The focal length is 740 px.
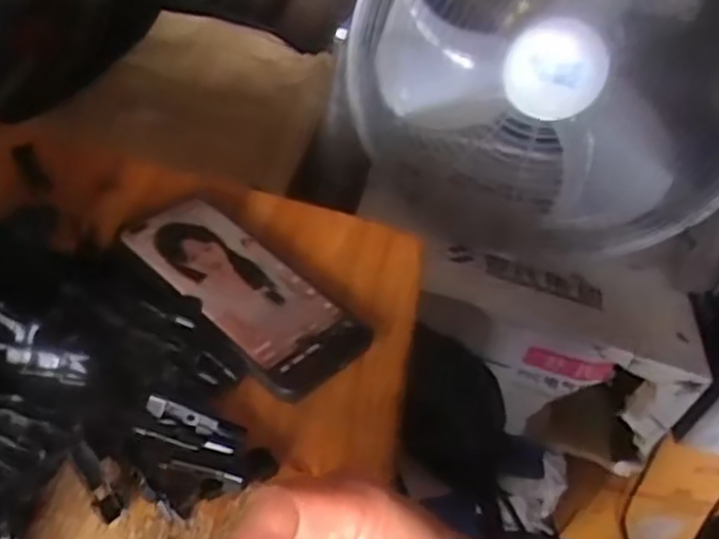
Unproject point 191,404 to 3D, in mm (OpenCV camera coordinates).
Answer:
(-86, 69, 370)

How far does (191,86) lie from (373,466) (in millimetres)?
867

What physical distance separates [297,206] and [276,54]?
0.82 metres

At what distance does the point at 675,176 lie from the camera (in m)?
0.85

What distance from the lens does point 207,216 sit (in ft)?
1.61

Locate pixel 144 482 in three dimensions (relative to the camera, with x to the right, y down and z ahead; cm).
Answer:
(-10.1, 10.1, 33.7)

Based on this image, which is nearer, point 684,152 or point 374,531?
point 374,531

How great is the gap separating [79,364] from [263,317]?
13.3 centimetres

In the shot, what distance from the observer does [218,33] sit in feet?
4.17

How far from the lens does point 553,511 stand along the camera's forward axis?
4.030 feet

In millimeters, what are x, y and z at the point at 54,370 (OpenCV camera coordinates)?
(-139, 46, 320)

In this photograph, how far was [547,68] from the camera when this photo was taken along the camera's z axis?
783 millimetres

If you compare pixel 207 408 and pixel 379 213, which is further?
pixel 379 213

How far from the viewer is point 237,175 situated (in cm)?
112.4

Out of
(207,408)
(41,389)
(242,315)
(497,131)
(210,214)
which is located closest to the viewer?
(41,389)

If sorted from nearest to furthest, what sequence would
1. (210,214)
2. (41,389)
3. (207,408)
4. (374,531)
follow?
(374,531) → (41,389) → (207,408) → (210,214)

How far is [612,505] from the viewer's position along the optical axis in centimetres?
114.0

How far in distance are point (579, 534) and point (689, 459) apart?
0.26 m

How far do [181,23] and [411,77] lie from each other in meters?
0.62

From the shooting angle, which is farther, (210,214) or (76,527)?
(210,214)

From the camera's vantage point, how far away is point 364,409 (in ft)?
1.36

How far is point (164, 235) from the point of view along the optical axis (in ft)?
1.51

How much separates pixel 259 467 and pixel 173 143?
829 mm
